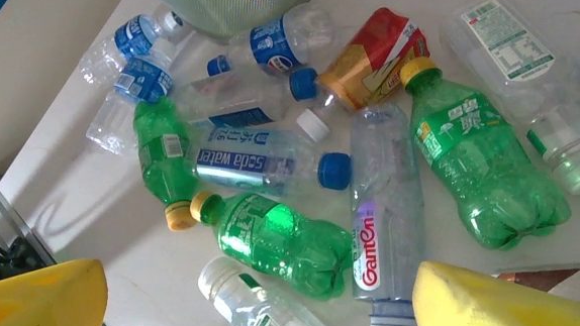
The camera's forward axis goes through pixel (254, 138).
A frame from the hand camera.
### Please provide the x, y, z coordinates, in centimetres, of the green label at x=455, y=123 in a frame centered at the closed fingertips of the gripper and aligned with the camera (x right, y down, z forward).
(14.1, -4.4, 18.7)

### Relative to the gripper's fingertips, what are the x, y and z of the small green bottle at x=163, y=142? Camera axes x right, y down, z forward; units centimetres.
(-9.9, -2.9, 33.1)

